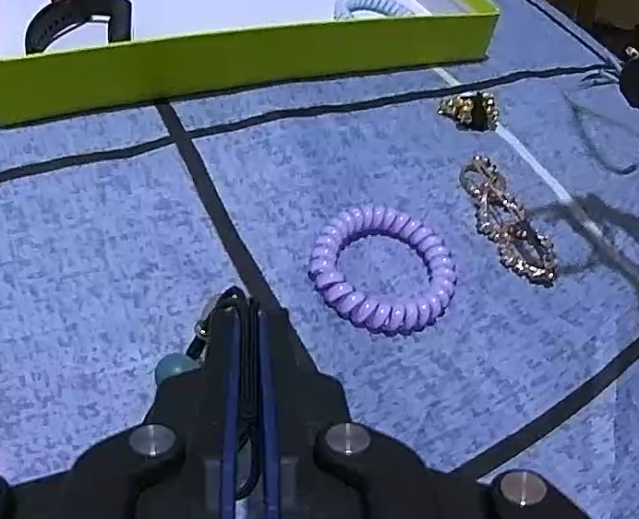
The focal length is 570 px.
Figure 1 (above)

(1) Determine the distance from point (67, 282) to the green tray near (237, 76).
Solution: 5.0 inches
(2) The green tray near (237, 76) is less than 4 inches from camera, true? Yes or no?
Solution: No
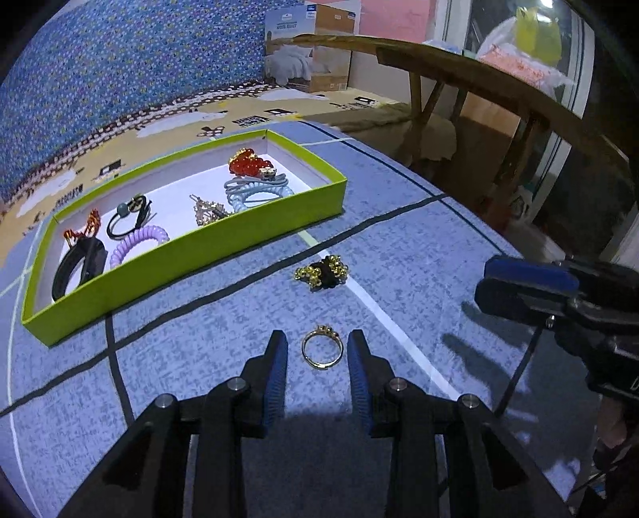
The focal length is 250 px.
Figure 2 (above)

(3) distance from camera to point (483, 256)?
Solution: 7.2 inches
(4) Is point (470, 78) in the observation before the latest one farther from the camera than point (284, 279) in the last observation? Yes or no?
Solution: Yes
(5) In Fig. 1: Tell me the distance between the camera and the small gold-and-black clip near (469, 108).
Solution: 10.5 inches
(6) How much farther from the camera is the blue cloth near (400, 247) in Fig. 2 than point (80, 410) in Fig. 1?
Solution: 1.3 inches
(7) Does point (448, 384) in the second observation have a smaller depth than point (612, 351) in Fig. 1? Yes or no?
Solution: Yes
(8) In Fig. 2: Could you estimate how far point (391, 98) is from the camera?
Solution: 39.0 inches
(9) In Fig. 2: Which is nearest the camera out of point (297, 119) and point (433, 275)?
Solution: Point (433, 275)
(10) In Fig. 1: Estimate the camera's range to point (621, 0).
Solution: 37.3 inches
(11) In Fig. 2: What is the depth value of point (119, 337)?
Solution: 4.4 inches
